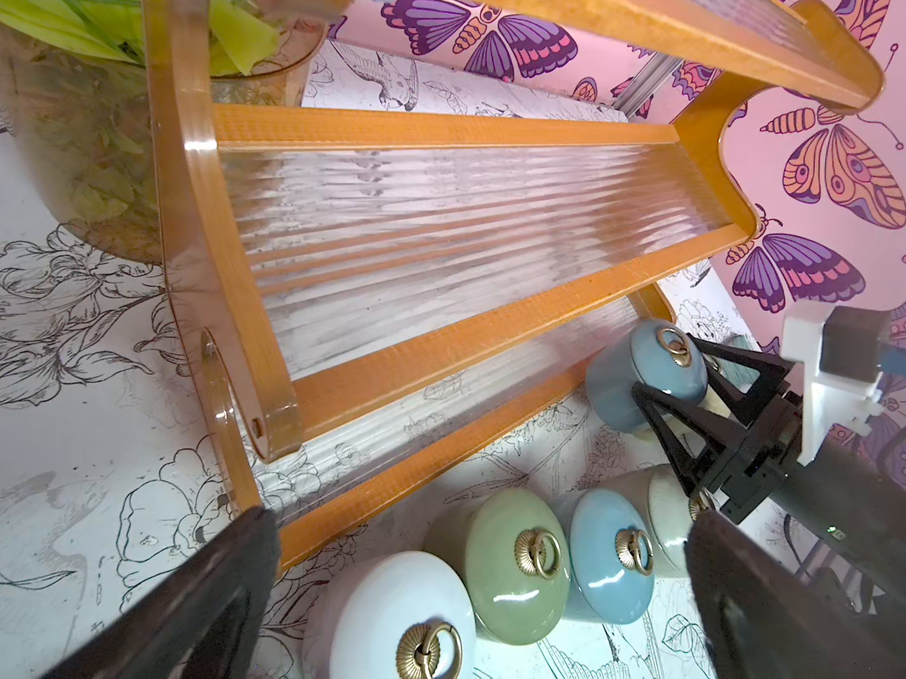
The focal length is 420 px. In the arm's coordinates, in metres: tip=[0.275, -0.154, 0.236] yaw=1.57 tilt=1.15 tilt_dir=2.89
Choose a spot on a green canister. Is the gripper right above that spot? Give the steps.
Green canister: pixel (499, 538)
Spot straight below the gripper: (300, 582)
Gap right in the image ~ 0.093 m
Gap up in the image ~ 0.019 m
Image right, in the arm's axes = (cos(yaw), sin(yaw)) = (cos(1.57), sin(1.57)) = (0.001, 1.000)
Image up, in the arm's axes = (-sin(yaw), cos(yaw)) = (-1.000, 0.001)
Move = gap right * image right + gap up * image up = 0.093 * (0.001, 1.000) + 0.019 * (-1.000, 0.001) = (-0.019, 0.093) m
New position = tip + move = (0.275, -0.154) + (-0.019, 0.093) = (0.256, -0.061) m
Distance to move = sqrt((-0.019)**2 + 0.093**2) = 0.095 m
Lined up (within 0.02 m)? 0.095 >= 0.02, so no
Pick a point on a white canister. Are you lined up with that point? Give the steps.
White canister: pixel (389, 619)
Spot straight below the gripper: (300, 582)
Gap right in the image ~ 0.031 m
Gap up in the image ~ -0.017 m
Image right, in the arm's axes = (cos(yaw), sin(yaw)) = (cos(1.57), sin(1.57)) = (0.001, 1.000)
Image up, in the arm's axes = (-sin(yaw), cos(yaw)) = (-1.000, 0.001)
Move = gap right * image right + gap up * image up = 0.031 * (0.001, 1.000) + (-0.017) * (-1.000, 0.001) = (0.017, 0.031) m
New position = tip + move = (0.275, -0.154) + (0.017, 0.031) = (0.292, -0.123) m
Distance to move = sqrt(0.017**2 + 0.031**2) = 0.035 m
Lined up (within 0.02 m)? 0.035 >= 0.02, so no
